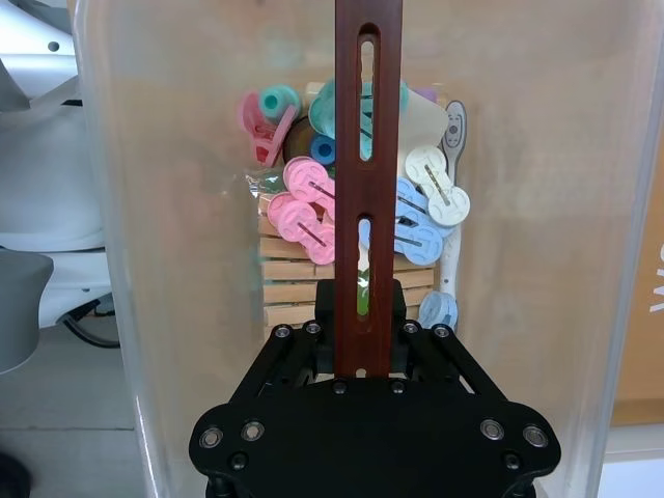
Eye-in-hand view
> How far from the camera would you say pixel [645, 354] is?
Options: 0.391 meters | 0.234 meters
0.391 meters
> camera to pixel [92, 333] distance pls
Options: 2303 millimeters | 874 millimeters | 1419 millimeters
874 millimeters
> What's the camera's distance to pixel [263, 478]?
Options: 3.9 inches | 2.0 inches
3.9 inches
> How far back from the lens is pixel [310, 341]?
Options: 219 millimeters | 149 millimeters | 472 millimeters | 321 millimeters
149 millimeters
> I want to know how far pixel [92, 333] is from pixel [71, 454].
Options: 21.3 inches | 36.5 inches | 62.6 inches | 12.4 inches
12.4 inches
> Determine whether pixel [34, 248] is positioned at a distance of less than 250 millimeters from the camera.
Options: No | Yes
No
